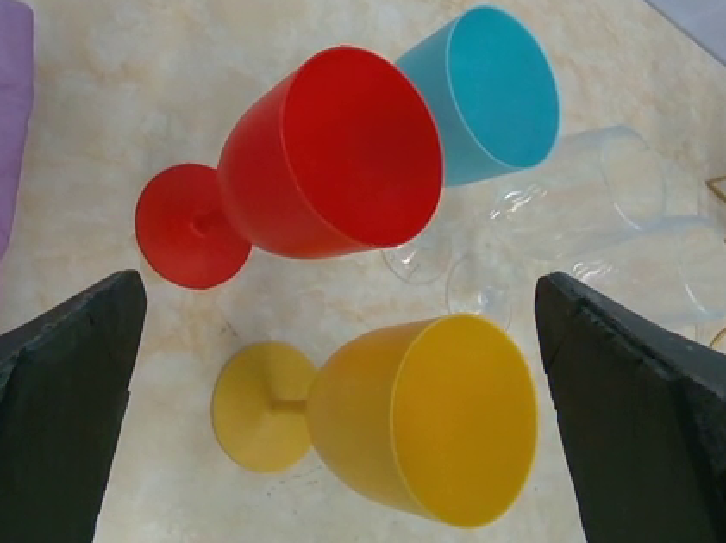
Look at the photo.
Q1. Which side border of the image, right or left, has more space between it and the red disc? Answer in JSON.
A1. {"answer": "right"}

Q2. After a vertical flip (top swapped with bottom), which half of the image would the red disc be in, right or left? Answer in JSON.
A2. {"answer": "left"}

